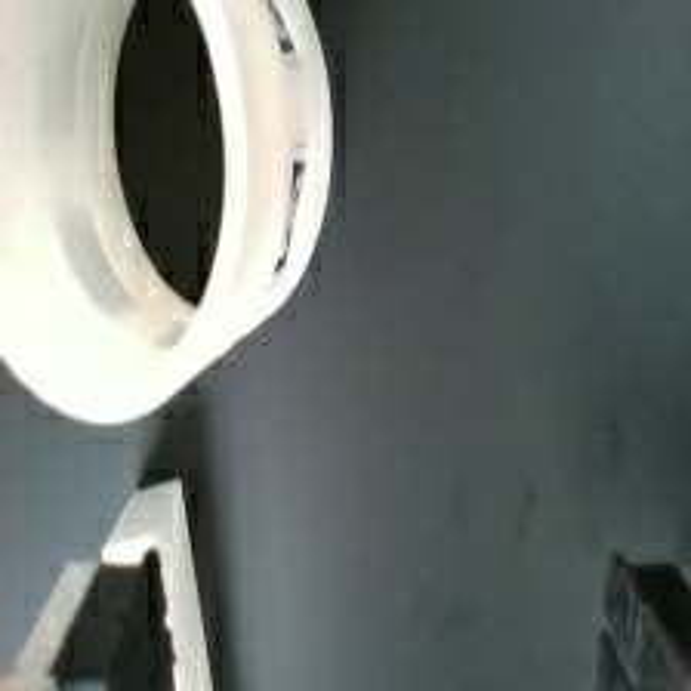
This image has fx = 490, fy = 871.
Point (257, 211) sits 0.106 m from the camera.
As the crow flies, point (359, 470) to point (32, 165) is 0.135 m.
The photo places point (32, 165) at a depth of 0.124 m.
distance from point (458, 581) to point (451, 618) is roughly 0.011 m
Relative to the camera, point (226, 319) sits at a depth of 0.104 m.
Judging by eye, point (458, 581) is 0.220 m from the camera.
When point (334, 41) and point (451, 618) are compared by camera distance, the farther is point (451, 618).
Point (359, 470) has a depth from the camera of 0.212 m.
